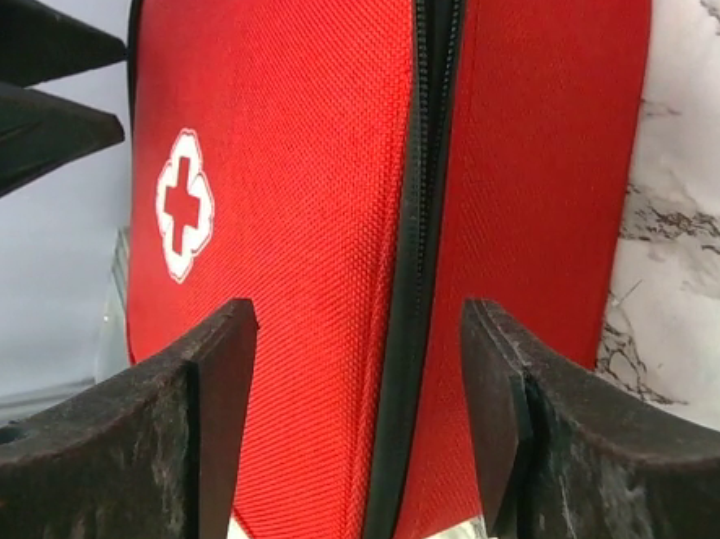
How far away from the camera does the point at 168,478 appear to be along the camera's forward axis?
0.089 m

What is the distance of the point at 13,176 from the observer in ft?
0.985

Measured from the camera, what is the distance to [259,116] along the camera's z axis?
0.673 feet

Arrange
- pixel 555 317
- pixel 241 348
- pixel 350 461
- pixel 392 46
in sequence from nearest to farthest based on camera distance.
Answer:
pixel 241 348 → pixel 392 46 → pixel 350 461 → pixel 555 317

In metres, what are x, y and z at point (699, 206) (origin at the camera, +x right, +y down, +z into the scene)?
(0.103, -0.019, 0.187)

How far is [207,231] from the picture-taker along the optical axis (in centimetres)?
23.5

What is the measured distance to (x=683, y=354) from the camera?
196 mm

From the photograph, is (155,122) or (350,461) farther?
(155,122)

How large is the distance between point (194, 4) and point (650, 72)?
0.181 metres

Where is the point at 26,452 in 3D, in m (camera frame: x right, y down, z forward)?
(-0.032, 0.017, 0.064)

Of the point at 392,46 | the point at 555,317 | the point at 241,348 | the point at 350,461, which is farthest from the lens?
the point at 555,317

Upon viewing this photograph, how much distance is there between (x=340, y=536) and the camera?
0.186 meters

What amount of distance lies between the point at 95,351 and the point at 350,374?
82.6 centimetres

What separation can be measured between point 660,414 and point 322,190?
11.7cm

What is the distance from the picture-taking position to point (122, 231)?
776mm

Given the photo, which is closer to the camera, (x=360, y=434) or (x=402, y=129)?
(x=402, y=129)

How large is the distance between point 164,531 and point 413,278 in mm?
89

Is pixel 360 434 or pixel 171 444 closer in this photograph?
pixel 171 444

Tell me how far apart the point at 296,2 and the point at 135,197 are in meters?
0.176

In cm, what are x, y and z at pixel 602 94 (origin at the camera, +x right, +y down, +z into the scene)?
(7.3, -5.2, 18.6)

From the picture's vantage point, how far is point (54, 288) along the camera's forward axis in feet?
2.627

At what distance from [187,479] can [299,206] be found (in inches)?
3.99

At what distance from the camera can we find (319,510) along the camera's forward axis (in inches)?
7.51
